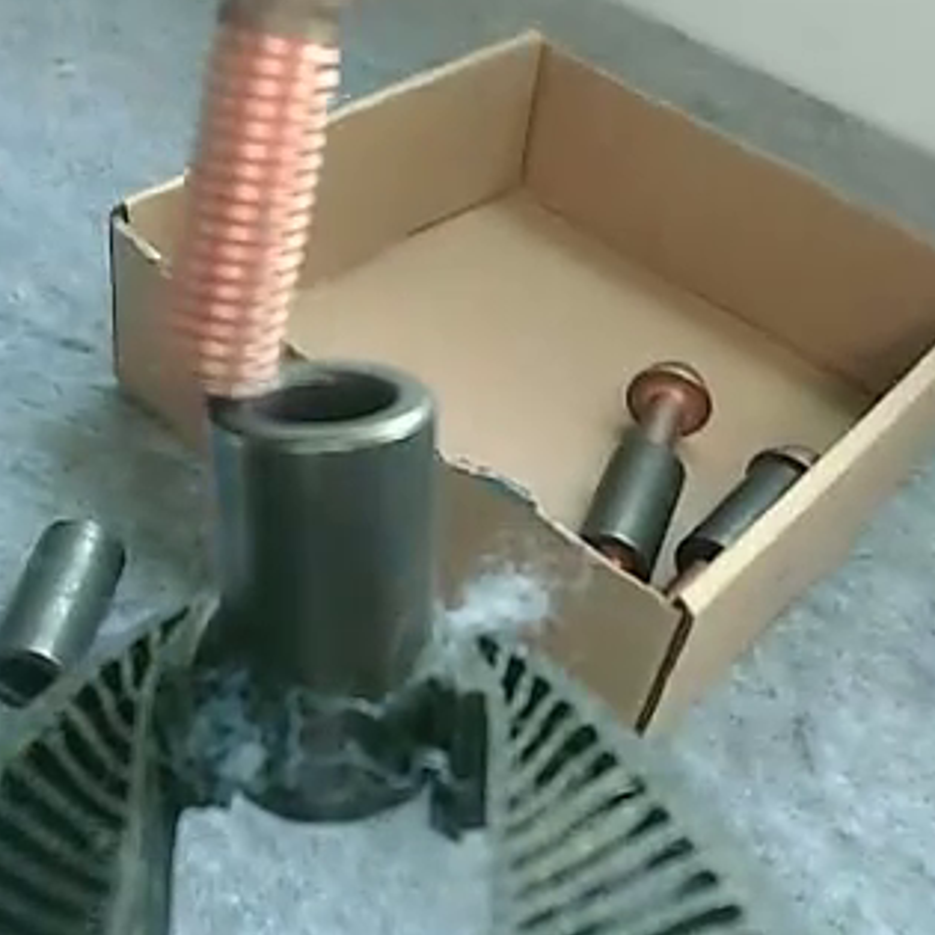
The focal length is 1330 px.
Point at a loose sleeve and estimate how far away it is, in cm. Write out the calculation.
Position in the image: (54, 609)
Edges: (12, 704), (97, 521)
Apparent size = sqrt((97 - 12)**2 + (704 - 521)**2) = 202 px
Actual size ~ 3.8 cm
Distance from the camera = focal length * actual size / apparent size = 1330 * 3.8 / 202 = 25.0 cm
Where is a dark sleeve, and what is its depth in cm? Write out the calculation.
Position in the image: (322, 517)
Edges: (323, 363), (323, 693)
Apparent size = 693 - 363 = 330 px
Actual size ~ 2.5 cm
Distance from the camera = focal length * actual size / apparent size = 1330 * 2.5 / 330 = 10.1 cm
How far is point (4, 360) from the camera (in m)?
0.324
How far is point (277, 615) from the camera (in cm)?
10.1
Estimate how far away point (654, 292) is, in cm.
38.0
